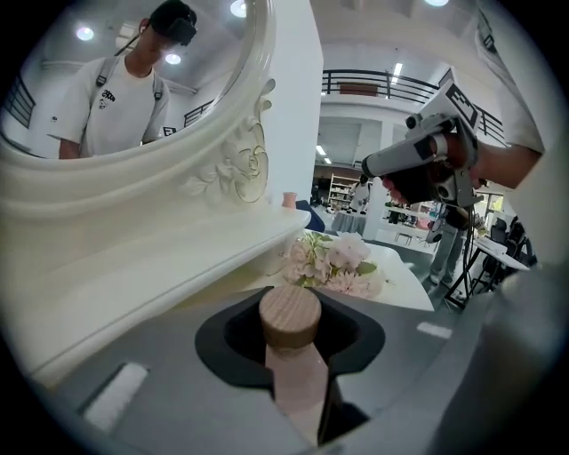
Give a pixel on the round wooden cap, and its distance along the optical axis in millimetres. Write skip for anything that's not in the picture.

(291,315), 63mm

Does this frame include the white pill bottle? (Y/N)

N

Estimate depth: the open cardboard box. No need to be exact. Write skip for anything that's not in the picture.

skip

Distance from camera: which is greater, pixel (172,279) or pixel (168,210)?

pixel (168,210)

